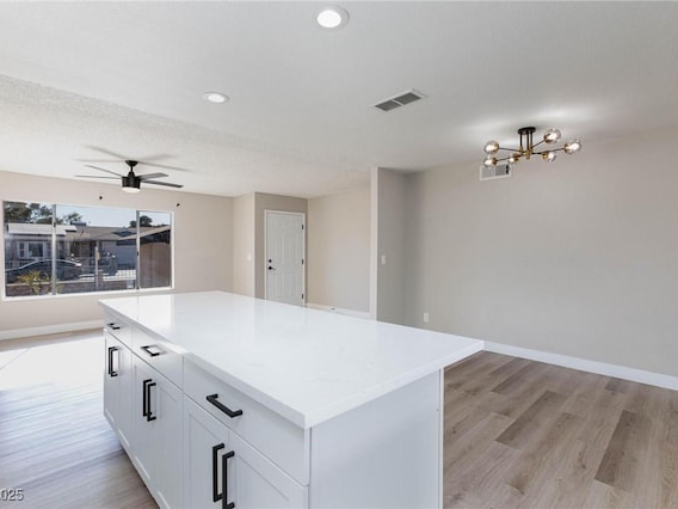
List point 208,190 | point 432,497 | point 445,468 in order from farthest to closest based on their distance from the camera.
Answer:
point 208,190 → point 445,468 → point 432,497

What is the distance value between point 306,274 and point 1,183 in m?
5.04

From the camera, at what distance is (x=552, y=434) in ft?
7.93

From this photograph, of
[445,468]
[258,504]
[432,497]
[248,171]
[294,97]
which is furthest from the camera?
[248,171]

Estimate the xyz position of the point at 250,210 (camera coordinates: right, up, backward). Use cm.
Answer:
(-176, 86, -670)

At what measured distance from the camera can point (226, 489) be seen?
1.07m

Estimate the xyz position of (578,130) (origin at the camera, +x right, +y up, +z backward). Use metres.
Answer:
(2.28, 1.18, -3.25)

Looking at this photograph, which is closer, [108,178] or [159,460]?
[159,460]

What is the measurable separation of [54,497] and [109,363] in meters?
0.71

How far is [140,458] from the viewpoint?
181cm

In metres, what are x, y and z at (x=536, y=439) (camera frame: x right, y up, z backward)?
(1.36, -1.27, -2.35)

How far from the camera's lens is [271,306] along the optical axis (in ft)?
7.33

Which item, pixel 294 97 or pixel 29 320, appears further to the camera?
pixel 29 320

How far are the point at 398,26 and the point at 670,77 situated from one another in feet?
6.38

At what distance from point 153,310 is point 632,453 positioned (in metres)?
3.15

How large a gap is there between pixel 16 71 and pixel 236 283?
530cm

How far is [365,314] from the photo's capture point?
248 inches

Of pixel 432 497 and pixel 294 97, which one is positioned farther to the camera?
pixel 294 97

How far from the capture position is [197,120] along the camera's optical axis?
9.81ft

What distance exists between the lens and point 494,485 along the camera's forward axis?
1.91 meters

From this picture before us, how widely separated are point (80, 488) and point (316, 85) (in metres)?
2.83

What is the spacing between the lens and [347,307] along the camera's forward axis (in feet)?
21.8

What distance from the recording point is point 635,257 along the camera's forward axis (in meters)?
3.37
